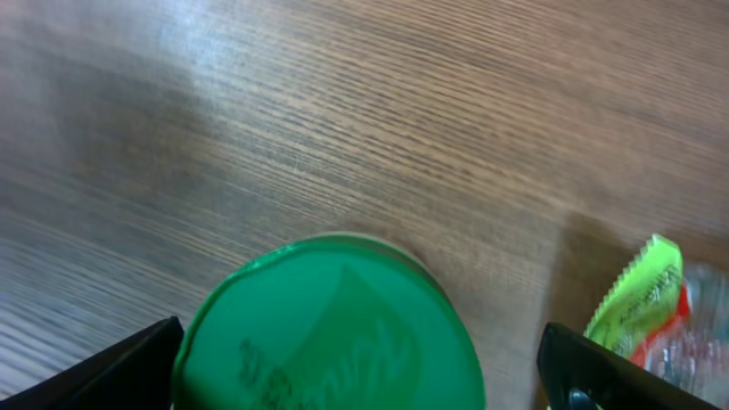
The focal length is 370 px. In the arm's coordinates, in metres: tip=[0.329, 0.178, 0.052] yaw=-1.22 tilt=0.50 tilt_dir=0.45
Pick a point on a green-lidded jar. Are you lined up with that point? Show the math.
Green-lidded jar: pixel (327, 330)
Going straight down, the gripper lands at: (360, 339)
Offset right in the image: about -0.006 m
Offset up in the image: about 0.007 m
Image right, in the arm's axes = (cos(yaw), sin(yaw)) = (cos(-1.22), sin(-1.22)) = (0.344, -0.939)
Image up, in the arm's axes = (-sin(yaw), cos(yaw)) = (0.939, 0.344)
Move = offset right * image right + offset up * image up = -0.006 * (0.344, -0.939) + 0.007 * (0.939, 0.344) = (0.005, 0.008) m
New position = tip + move = (0.329, 0.178) + (0.005, 0.008) = (0.334, 0.186) m
Distance to move = sqrt(0.005^2 + 0.008^2) = 0.009 m
Lined up (within 0.02 m)? 0.009 < 0.02, so yes
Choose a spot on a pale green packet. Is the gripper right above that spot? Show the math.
Pale green packet: pixel (636, 308)
Going straight down, the gripper lands at: (360, 339)
Offset right in the image: about 0.100 m
Offset up in the image: about 0.001 m
Image right, in the arm's axes = (cos(yaw), sin(yaw)) = (cos(-1.22), sin(-1.22)) = (0.344, -0.939)
Image up, in the arm's axes = (-sin(yaw), cos(yaw)) = (0.939, 0.344)
Move = offset right * image right + offset up * image up = 0.100 * (0.344, -0.939) + 0.001 * (0.939, 0.344) = (0.035, -0.094) m
New position = tip + move = (0.329, 0.178) + (0.035, -0.094) = (0.364, 0.084) m
Distance to move = sqrt(0.035^2 + (-0.094)^2) = 0.100 m
Lined up (within 0.02 m)? 0.100 >= 0.02, so no
